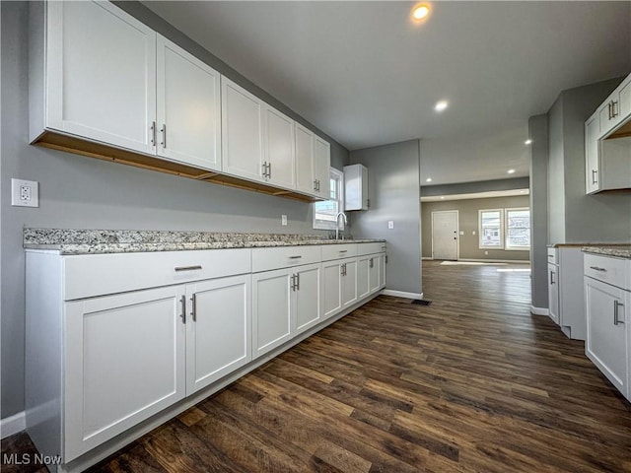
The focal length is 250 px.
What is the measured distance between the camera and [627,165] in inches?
86.8

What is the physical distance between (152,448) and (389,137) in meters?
4.17

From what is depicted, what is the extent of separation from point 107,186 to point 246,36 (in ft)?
4.79

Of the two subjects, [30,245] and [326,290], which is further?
[326,290]

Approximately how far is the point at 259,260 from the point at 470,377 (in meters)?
1.61

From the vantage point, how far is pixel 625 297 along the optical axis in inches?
52.9

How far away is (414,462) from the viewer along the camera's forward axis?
41.3 inches

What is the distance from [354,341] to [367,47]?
2470mm

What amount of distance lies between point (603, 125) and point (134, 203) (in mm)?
3778

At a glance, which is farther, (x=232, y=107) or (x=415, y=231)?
(x=415, y=231)

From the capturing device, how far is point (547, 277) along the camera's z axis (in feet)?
9.95

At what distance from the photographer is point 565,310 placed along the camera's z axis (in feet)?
7.80

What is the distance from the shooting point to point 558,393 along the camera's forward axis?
1508 millimetres

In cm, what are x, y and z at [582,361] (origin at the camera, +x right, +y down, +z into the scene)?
(200, 93, 190)

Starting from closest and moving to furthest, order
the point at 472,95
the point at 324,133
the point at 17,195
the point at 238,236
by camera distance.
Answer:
the point at 17,195 → the point at 238,236 → the point at 472,95 → the point at 324,133

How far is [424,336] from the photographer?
94.3 inches

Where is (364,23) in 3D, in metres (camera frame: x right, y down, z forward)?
(0.34, -1.50, 1.79)

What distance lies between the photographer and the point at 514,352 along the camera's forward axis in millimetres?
2062

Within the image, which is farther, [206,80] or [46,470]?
[206,80]

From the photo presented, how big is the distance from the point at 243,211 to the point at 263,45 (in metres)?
1.35

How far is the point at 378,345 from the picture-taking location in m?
2.21

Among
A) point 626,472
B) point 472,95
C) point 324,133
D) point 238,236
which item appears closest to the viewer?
point 626,472

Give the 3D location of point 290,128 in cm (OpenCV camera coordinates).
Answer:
(-25, -107, 252)
